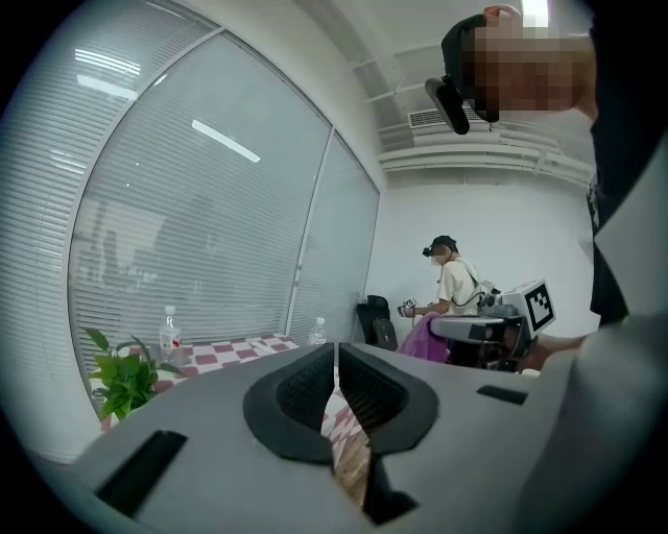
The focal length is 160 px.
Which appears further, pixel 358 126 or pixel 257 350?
pixel 358 126

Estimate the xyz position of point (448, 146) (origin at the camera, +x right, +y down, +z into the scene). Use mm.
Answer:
(1257, -1326, 1287)

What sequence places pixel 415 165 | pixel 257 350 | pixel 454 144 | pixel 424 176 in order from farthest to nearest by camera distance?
pixel 424 176, pixel 415 165, pixel 454 144, pixel 257 350

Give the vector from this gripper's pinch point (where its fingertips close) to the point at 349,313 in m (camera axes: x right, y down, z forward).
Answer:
(0.133, 0.457, 1.495)

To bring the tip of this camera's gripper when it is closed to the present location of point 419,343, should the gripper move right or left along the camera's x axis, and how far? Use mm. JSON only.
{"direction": "right", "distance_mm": 107}

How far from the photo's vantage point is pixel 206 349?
50.8 cm

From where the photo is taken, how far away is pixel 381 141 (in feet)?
6.325

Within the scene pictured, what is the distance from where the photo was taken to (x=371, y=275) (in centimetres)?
187.0

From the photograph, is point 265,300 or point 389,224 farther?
point 389,224

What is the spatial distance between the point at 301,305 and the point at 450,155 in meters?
2.262

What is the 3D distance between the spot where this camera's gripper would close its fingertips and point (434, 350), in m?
0.162

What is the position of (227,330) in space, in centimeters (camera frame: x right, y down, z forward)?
(-53.7, 32.4, 65.8)

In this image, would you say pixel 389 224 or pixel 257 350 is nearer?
pixel 257 350

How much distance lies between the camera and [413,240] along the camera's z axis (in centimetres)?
175.0

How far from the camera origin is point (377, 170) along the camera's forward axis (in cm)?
186.8

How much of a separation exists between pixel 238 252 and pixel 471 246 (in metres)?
2.130

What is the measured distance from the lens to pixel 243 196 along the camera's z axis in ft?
2.195

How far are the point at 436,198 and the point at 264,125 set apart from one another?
2.025m

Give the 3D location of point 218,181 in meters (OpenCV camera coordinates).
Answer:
(-0.521, -0.371, 0.560)

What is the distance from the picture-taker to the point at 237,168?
0.615m

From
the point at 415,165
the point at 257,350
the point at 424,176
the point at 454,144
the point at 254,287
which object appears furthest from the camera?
the point at 424,176

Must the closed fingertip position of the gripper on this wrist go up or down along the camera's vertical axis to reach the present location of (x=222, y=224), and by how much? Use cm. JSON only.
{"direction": "up", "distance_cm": 23.5}

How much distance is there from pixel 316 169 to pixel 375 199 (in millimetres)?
1084

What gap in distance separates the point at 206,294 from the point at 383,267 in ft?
5.569

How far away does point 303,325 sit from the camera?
1.079m

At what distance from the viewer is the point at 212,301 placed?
23.69 inches

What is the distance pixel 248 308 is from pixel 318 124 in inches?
54.21
